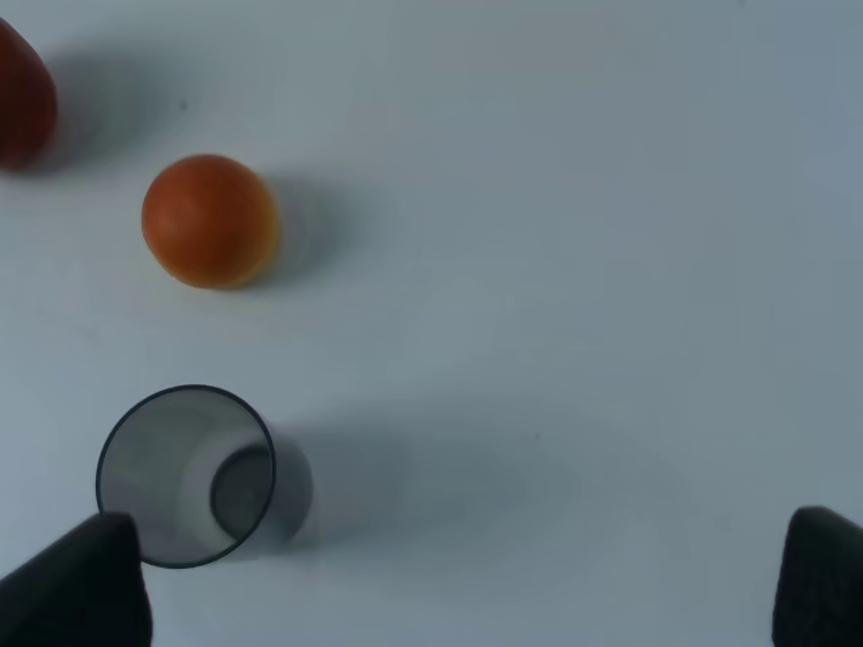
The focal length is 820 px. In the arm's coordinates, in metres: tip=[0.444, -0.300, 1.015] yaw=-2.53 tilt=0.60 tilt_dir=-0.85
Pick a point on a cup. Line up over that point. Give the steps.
Cup: pixel (190, 475)
Where the gripper would land: (461, 500)
Error right in the image: about -0.125 m
Error up in the image: about 0.012 m
Image right, in the arm's axes = (cos(yaw), sin(yaw)) = (cos(-2.53), sin(-2.53)) = (-0.819, -0.574)
Image up, in the arm's axes = (-sin(yaw), cos(yaw)) = (0.574, -0.819)
Move = error right * image right + error up * image up = -0.125 * (-0.819, -0.574) + 0.012 * (0.574, -0.819) = (0.109, 0.062) m
Target = tip + move = (0.444, -0.300) + (0.109, 0.062) = (0.553, -0.238) m
Length of the move = sqrt(0.109^2 + 0.062^2) = 0.125 m
Already lined up (within 0.02 m)? 0.125 >= 0.02, so no
